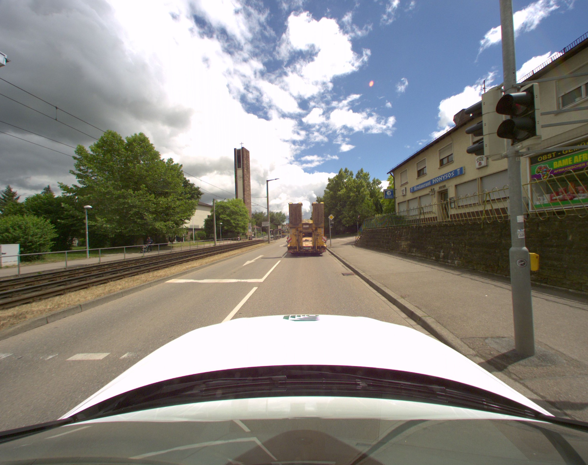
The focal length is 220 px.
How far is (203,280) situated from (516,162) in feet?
26.2

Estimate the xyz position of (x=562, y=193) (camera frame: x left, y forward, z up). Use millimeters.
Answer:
(-10723, 8932, 1520)

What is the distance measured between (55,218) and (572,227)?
33256 millimetres

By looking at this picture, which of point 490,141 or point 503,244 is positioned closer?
point 490,141

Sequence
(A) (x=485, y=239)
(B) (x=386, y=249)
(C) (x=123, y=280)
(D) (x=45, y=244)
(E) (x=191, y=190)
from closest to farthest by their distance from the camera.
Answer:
(A) (x=485, y=239), (C) (x=123, y=280), (B) (x=386, y=249), (D) (x=45, y=244), (E) (x=191, y=190)

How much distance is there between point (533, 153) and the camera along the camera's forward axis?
8.32 ft

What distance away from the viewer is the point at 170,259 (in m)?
15.1

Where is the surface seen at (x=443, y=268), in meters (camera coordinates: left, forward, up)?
(-4.86, 7.34, -1.22)

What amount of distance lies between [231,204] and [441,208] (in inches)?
2054

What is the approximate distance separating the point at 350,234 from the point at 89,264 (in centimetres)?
3909

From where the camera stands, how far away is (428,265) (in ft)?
25.9

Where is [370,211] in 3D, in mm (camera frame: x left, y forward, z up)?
(-7181, 21903, 1917)

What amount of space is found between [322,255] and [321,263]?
11.0 ft

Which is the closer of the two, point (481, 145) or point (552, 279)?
point (481, 145)

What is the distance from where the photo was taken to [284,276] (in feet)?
25.5

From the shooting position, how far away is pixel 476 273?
20.6ft

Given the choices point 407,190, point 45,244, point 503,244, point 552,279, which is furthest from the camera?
point 407,190

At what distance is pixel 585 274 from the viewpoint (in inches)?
167

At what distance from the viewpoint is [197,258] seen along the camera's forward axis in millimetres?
15427

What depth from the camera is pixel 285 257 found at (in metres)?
14.0

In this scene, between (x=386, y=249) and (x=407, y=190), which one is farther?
(x=407, y=190)

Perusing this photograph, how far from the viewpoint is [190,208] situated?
27563 millimetres

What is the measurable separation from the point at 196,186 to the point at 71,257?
18.1 metres
